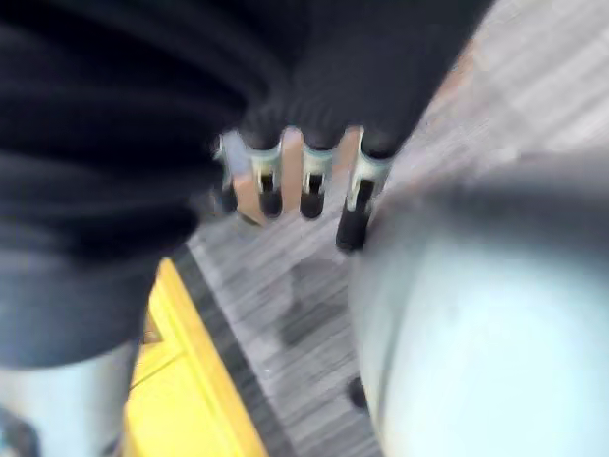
* **the spot at pixel column 281, row 10 depth (from camera):** 0.059 m
* **the spot at pixel column 391, row 248 / the spot at pixel column 64, row 446 distance:** 0.137 m
* **the spot at pixel column 156, row 299 vs the spot at pixel column 54, row 183 farther:** the spot at pixel column 156, row 299
* **the spot at pixel column 411, row 216 depth value:** 0.120 m
* **distant one of the spot at pixel column 237, row 98, the spot at pixel column 64, row 446:** the spot at pixel column 64, row 446
